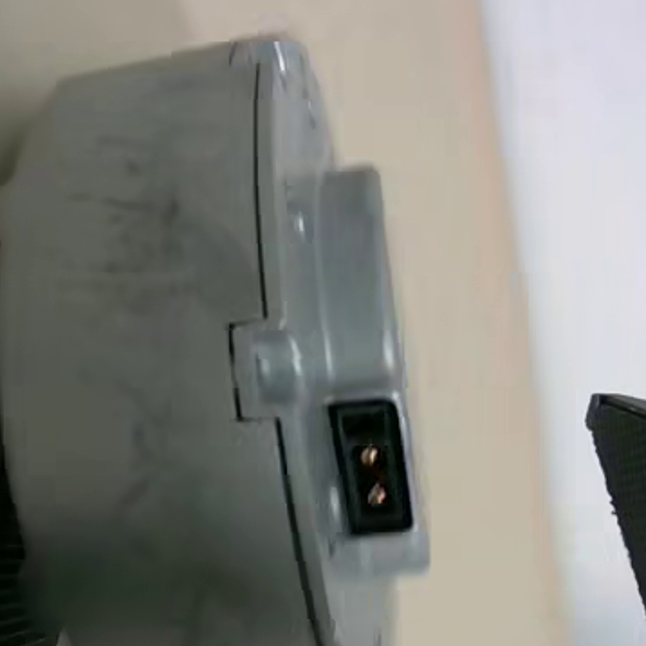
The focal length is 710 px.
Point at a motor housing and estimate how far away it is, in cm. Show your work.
Location: (143, 470)
Edges: (1, 430), (404, 375)
Span in the image = √((404 − 1)² + (430 − 375)²) = 407 px
Real span ≈ 3.9 cm
Distance = focal length × real span / span in the image = 710 × 3.9 / 407 = 6.8 cm
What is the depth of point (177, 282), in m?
0.06
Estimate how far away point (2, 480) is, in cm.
7.4
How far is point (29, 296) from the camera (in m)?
0.07
